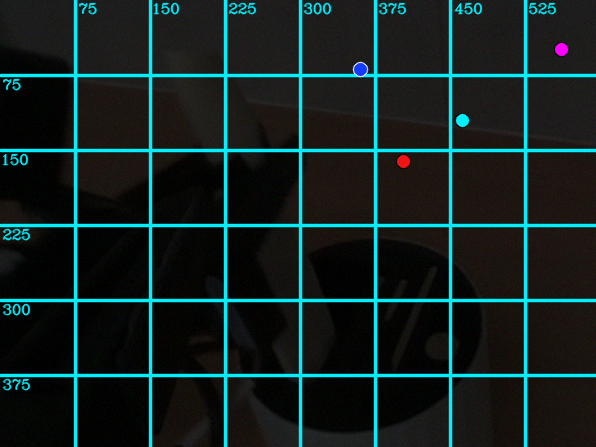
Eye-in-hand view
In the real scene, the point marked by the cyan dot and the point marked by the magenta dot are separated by 17 centimeters, point to point.
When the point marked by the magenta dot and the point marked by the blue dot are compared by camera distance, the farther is the point marked by the blue dot.
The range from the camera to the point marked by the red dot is 83 centimeters.
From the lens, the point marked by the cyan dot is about 85 centimeters away.
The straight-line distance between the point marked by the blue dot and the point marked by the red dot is 15 centimeters.
